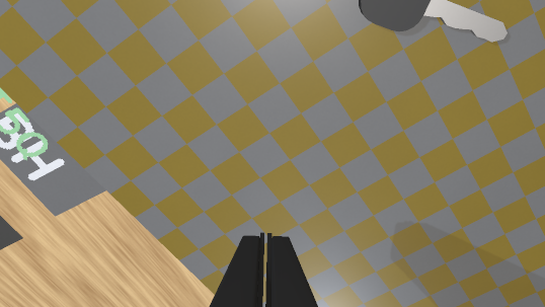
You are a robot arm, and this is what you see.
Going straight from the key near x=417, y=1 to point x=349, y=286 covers 11 centimeters.
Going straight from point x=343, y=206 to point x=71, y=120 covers 10 centimeters.
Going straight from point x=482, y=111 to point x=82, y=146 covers 13 centimeters.
